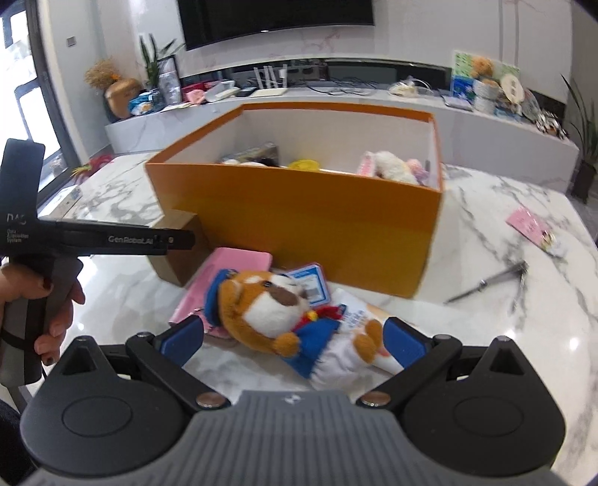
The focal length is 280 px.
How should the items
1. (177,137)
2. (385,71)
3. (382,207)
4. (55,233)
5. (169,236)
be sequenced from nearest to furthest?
(55,233), (382,207), (169,236), (385,71), (177,137)

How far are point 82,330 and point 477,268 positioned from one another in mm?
455

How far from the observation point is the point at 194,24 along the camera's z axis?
124.1 centimetres

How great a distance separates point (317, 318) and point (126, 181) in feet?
1.825

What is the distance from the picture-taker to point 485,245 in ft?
0.920

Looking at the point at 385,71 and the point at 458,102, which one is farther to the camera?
the point at 385,71

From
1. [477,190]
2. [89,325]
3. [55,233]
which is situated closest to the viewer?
[55,233]

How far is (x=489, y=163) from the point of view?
1.110m

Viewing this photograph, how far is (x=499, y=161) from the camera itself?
3.528 feet

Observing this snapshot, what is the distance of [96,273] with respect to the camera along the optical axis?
1.053 feet

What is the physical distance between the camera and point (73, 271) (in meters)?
0.166

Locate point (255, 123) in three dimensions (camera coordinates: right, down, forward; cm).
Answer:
(-6.3, -20.6, 41.1)

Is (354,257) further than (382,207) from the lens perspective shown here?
Yes

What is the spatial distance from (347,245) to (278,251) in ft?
0.234

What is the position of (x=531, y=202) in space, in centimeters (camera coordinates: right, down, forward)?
(38.8, -8.3, 33.2)

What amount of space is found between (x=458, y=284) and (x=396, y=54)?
145.4 centimetres

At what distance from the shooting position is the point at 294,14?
1.077m

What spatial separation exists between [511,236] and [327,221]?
26.3cm

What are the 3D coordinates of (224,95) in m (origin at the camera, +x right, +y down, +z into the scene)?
(-0.428, -0.953, 1.479)

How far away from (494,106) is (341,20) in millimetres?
877

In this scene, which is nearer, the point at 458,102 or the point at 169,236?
the point at 169,236

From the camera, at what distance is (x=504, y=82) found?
3.008 ft

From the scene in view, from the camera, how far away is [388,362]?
0.185 metres
